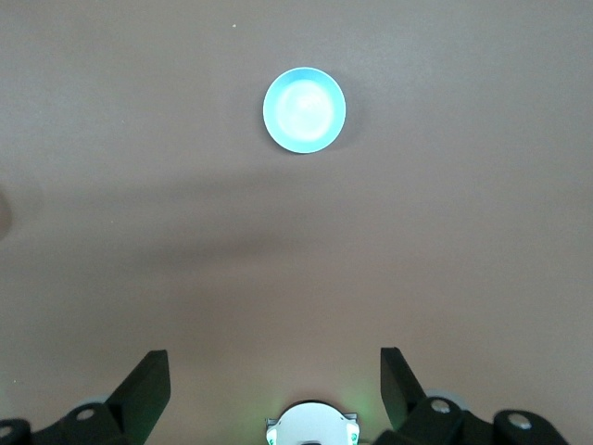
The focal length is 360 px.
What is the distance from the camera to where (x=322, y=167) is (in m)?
0.581

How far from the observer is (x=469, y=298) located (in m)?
0.639

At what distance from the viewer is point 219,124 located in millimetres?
566

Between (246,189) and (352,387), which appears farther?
(352,387)

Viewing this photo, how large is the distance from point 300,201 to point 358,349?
304 mm

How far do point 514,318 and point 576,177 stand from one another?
26.4 centimetres

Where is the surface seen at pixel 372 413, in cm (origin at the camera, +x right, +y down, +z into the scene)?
(14.7, 38.1, 71.4)

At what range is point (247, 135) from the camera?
0.570 meters

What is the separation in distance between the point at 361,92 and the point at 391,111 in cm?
5.5

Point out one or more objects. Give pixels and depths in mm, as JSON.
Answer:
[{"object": "blue bowl", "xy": [305, 110], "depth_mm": 552}]

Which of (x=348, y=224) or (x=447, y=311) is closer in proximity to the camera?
(x=348, y=224)

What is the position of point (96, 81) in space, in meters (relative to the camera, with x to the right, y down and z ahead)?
(-0.314, -0.222, 0.552)

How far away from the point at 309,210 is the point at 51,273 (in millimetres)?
481

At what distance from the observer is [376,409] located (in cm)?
71.1

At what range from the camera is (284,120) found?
21.87 inches

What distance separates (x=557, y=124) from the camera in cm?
55.3

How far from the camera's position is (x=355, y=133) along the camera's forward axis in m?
0.565

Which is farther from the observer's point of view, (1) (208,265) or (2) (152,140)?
(1) (208,265)
